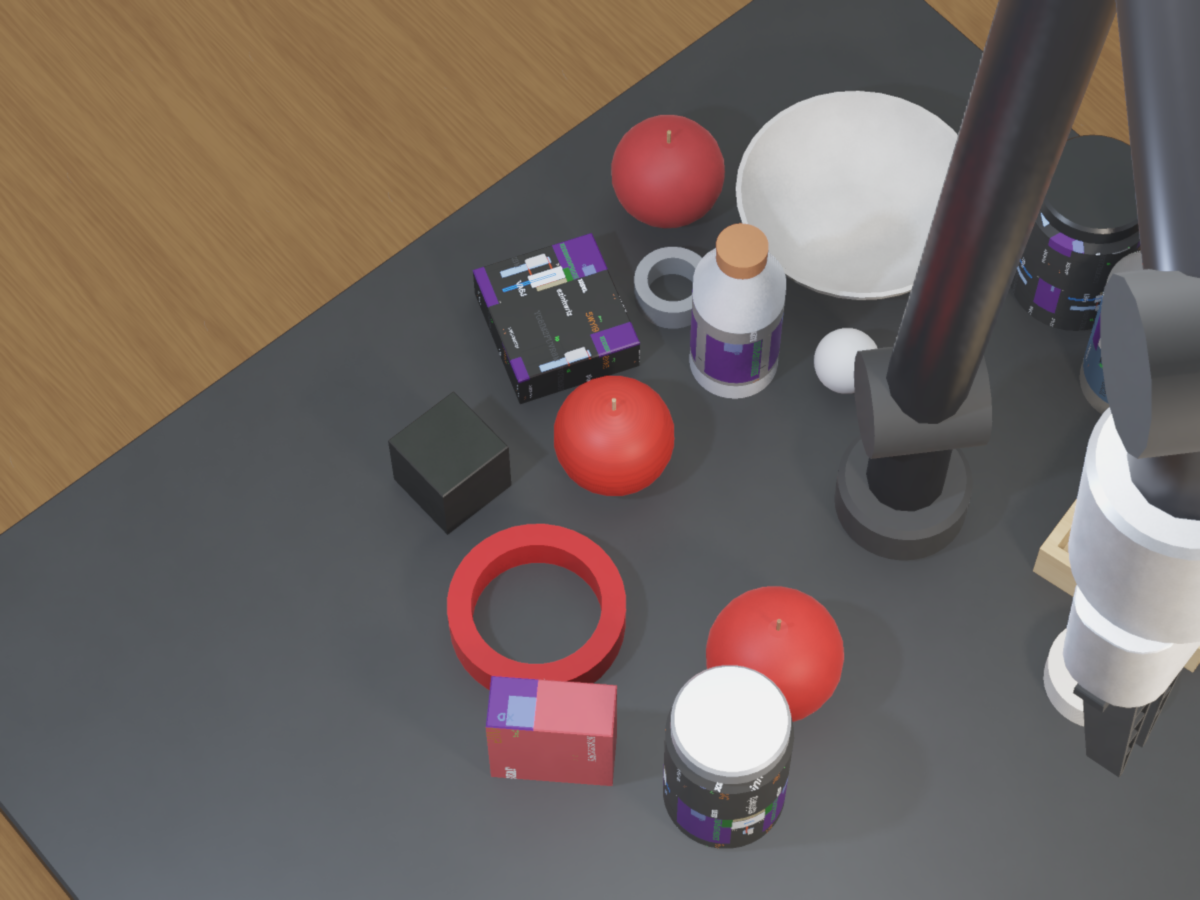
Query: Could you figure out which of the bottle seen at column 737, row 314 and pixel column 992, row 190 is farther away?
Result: The bottle seen at column 737, row 314.
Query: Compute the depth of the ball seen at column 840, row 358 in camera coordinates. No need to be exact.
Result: Around 1.6 m.
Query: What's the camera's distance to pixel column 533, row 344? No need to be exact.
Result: Around 1.6 m.
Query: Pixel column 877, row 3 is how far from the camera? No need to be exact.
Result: Around 1.8 m.
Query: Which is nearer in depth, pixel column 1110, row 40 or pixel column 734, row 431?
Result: Pixel column 734, row 431.
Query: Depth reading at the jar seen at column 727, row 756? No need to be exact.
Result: Around 1.4 m.
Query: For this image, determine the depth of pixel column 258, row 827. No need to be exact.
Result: Around 1.5 m.
